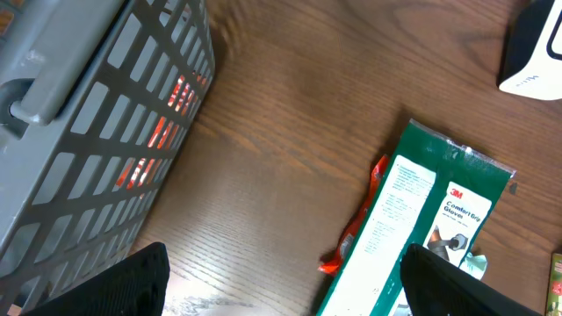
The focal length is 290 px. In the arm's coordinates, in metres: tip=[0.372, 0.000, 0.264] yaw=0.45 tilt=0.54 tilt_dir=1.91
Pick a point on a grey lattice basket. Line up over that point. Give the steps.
Grey lattice basket: at (90, 140)
Going straight down, the gripper lands at: (267, 201)
Gap right in the picture ≈ -0.095 m
Gap up in the picture ≈ 0.047 m
Picture right, in the arm's axes = (cos(yaw), sin(yaw)) = (cos(0.45), sin(0.45)) = (0.900, 0.435)
Picture up, in the arm's axes = (-sin(yaw), cos(yaw)) = (-0.435, 0.900)
Move = gap right · picture right + gap up · picture up = -0.095 · (0.900, 0.435) + 0.047 · (-0.435, 0.900) = (-0.106, 0.001) m
Goal = tip + move = (0.372, 0.000) + (-0.106, 0.001) = (0.266, 0.001) m
Length of the move = √((-0.106)² + 0.001²) = 0.106 m
Lined up before moving (within 0.02 m)? 0.106 ≥ 0.02, so no
